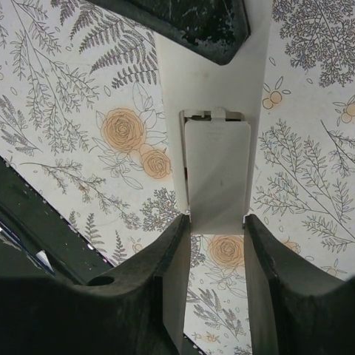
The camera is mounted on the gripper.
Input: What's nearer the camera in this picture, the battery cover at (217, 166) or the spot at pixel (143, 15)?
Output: The spot at pixel (143, 15).
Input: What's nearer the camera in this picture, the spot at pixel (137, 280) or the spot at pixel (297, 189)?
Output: The spot at pixel (137, 280).
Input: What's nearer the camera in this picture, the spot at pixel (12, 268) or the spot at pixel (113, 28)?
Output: The spot at pixel (113, 28).
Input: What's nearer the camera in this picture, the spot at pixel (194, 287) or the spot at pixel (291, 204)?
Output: The spot at pixel (291, 204).
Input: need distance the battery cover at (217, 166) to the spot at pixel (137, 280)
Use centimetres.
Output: 6.5 centimetres.
